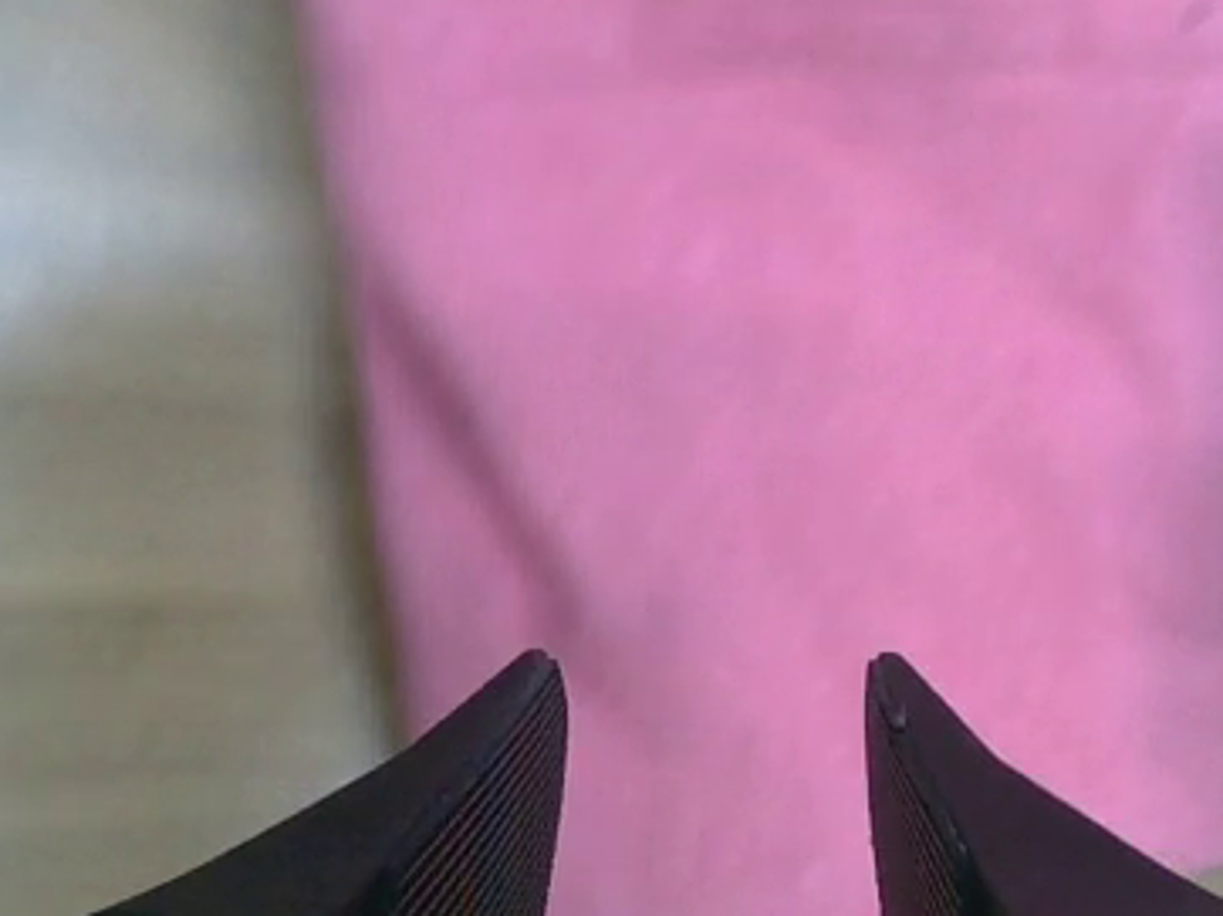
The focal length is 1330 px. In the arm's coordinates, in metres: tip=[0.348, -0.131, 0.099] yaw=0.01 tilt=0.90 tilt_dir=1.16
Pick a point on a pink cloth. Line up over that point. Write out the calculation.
Pink cloth: pixel (883, 113)
Spot straight below the gripper: (491, 575)
Gap right in the image ≈ 0.076 m
Gap up in the image ≈ 0.083 m
Image right, in the arm's axes = (cos(yaw), sin(yaw)) = (cos(0.01), sin(0.01)) = (1.000, 0.010)
Image up, in the arm's axes = (-sin(yaw), cos(yaw)) = (-0.010, 1.000)
Move = gap right * image right + gap up * image up = 0.076 * (1.000, 0.010) + 0.083 * (-0.010, 1.000) = (0.075, 0.084) m
New position = tip + move = (0.348, -0.131) + (0.075, 0.084) = (0.423, -0.047) m
Distance to move = sqrt(0.075^2 + 0.084^2) = 0.113 m
Lined up already (within 0.02 m)? 0.113 >= 0.02, so no
